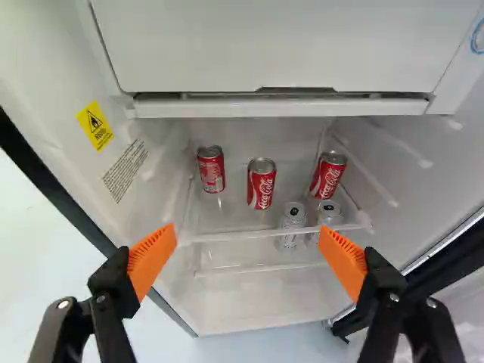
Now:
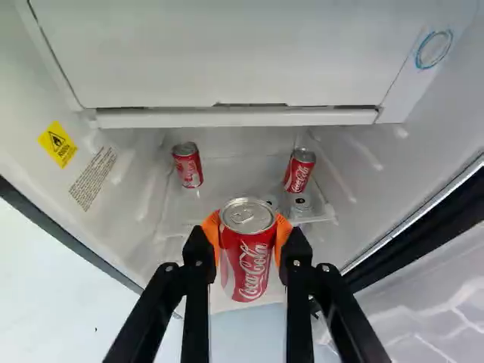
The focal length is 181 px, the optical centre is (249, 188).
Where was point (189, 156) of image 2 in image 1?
[213, 158]
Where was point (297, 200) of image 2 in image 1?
[325, 207]
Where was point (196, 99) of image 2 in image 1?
[239, 83]
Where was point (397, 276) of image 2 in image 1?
[453, 290]
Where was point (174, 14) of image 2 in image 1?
out of view
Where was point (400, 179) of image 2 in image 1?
[455, 176]
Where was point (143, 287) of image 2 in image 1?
[163, 297]
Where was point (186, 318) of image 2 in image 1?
on the gripper
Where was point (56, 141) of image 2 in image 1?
[93, 122]
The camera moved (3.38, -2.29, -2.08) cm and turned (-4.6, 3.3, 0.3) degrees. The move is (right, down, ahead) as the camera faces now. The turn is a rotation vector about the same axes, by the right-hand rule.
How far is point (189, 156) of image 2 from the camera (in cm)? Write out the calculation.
Same point in image 1: (213, 158)
Lens distortion: small
Without the rotation = (213, 158) rotated by (4.6, -3.3, -0.3) degrees = (201, 143)
Disparity in y = 143 − 156 = -13 px
Pixels from centre = 143 − 188 = -45 px
Depth = (focal length × move down − pixels from centre × move ahead) ÷ disparity = (181 × (-2.29) − (-45) × (-2.08)) ÷ (-13) = (-414.49 − 93.6) ÷ (-13) = -508.09 ÷ (-13) = 39.1 cm
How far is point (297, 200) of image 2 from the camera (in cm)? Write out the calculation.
Same point in image 1: (325, 207)
Lens distortion: small
Without the rotation = (325, 207) rotated by (4.6, -3.3, -0.3) degrees = (313, 192)
Disparity in x = 313 − 297 = 16 px
Pixels from centre = 313 − 249 = 64 px
Depth = (focal length × move right − pixels from centre × move ahead) ÷ disparity = (181 × 3.38 − 64 × (-2.08)) ÷ 16 = (611.78 − (-133.12)) ÷ 16 = 744.9 ÷ 16 = 46.6 cm
